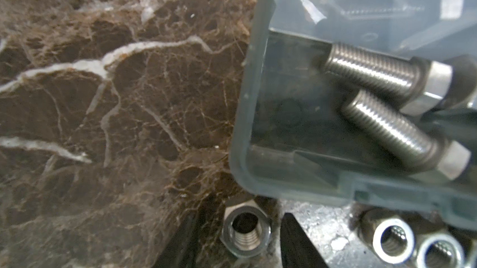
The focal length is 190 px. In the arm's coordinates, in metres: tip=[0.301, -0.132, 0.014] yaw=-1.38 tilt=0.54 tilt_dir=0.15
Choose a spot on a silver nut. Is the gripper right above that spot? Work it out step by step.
Silver nut: pixel (245, 236)
Spot straight below the gripper: (237, 221)
Error right in the image ~ 0.005 m
Error up in the image ~ -0.008 m
Image right, in the arm's axes = (cos(yaw), sin(yaw)) = (cos(-1.38), sin(-1.38)) = (0.190, -0.982)
Image up, in the arm's axes = (-sin(yaw), cos(yaw)) = (0.982, 0.190)
Move = error right * image right + error up * image up = 0.005 * (0.190, -0.982) + (-0.008) * (0.982, 0.190) = (-0.007, -0.006) m
Target = tip + move = (0.301, -0.132) + (-0.007, -0.006) = (0.294, -0.138) m
Distance to move = sqrt((-0.007)**2 + (-0.006)**2) = 0.009 m
Lined up (within 0.02 m)? 0.009 < 0.02, so yes
